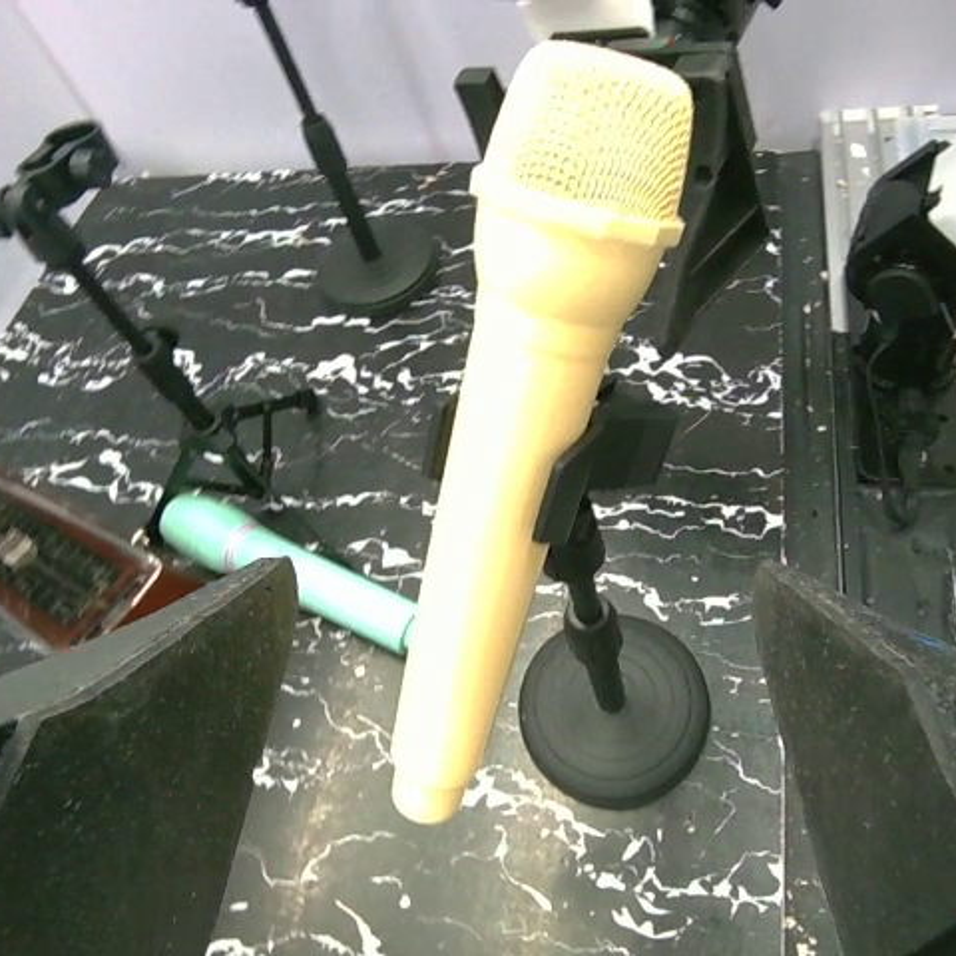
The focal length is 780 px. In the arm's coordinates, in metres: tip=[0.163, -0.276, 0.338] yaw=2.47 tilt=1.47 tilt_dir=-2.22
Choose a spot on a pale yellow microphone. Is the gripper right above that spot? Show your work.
Pale yellow microphone: at (580, 178)
Going straight down, the gripper lands at: (621, 852)
Error right in the image ~ 0.016 m, ignoring height (the point only appears left of the landing spot because of the viewpoint)
Error up in the image ~ 0.076 m
Image right, in the arm's axes = (cos(yaw), sin(yaw)) = (cos(2.47), sin(2.47)) = (-0.783, 0.622)
Image up, in the arm's axes = (-sin(yaw), cos(yaw)) = (-0.622, -0.783)
Move = error right * image right + error up * image up = 0.016 * (-0.783, 0.622) + 0.076 * (-0.622, -0.783) = (-0.060, -0.050) m
Goal = tip + move = (0.163, -0.276) + (-0.060, -0.050) = (0.103, -0.326) m
Length of the move = sqrt((-0.060)**2 + (-0.050)**2) = 0.078 m
Lined up (within 0.02 m)? 0.078 >= 0.02, so no
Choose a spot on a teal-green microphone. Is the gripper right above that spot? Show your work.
Teal-green microphone: at (218, 536)
Going straight down, the gripper lands at: (621, 852)
Error right in the image ~ -0.254 m
Error up in the image ~ 0.189 m
Image right, in the arm's axes = (cos(yaw), sin(yaw)) = (cos(2.47), sin(2.47)) = (-0.783, 0.622)
Image up, in the arm's axes = (-sin(yaw), cos(yaw)) = (-0.622, -0.783)
Move = error right * image right + error up * image up = -0.254 * (-0.783, 0.622) + 0.189 * (-0.622, -0.783) = (0.081, -0.306) m
Goal = tip + move = (0.163, -0.276) + (0.081, -0.306) = (0.244, -0.582) m
Length of the move = sqrt(0.081**2 + (-0.306)**2) = 0.317 m
Lined up (within 0.02 m)? 0.317 >= 0.02, so no
